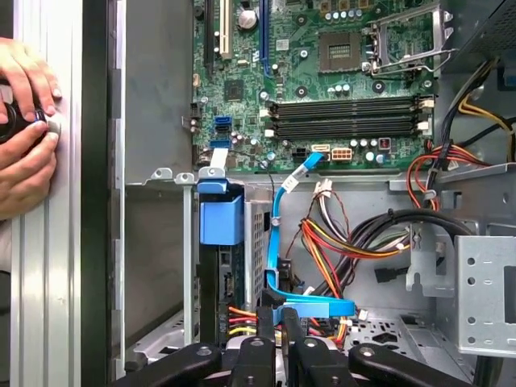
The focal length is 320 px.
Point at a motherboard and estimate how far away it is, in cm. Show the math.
Position in the image: (296, 80)
Edges: (193, 86), (434, 86)
Size in pixels = 434 - 193 = 241 px
Physical size ~ 24.2 cm
Depth = focal length * physical size / size in pixels = 320 * 24.2 / 241 = 32.1 cm
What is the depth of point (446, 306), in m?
0.275
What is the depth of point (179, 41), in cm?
32.8
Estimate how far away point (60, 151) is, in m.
0.409
